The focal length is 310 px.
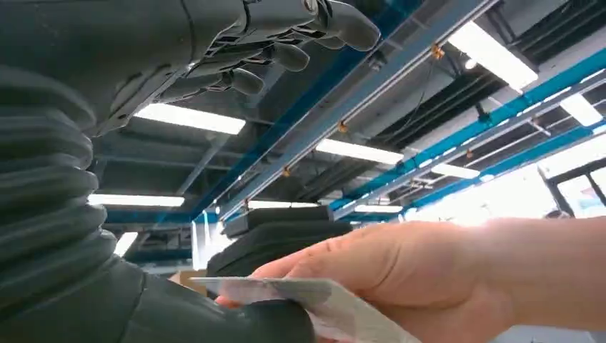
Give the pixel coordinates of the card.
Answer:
(314, 296)

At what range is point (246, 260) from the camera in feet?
1.761
